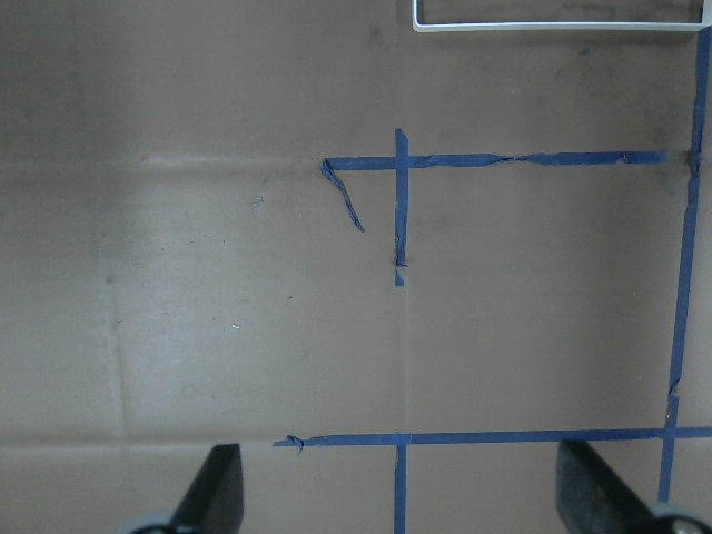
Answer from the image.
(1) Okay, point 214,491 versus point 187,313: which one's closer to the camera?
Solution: point 214,491
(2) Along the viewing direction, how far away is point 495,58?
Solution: 40.5 cm
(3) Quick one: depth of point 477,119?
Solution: 41.3 cm
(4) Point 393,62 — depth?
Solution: 40.5 cm
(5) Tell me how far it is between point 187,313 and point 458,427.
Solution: 25.8 cm
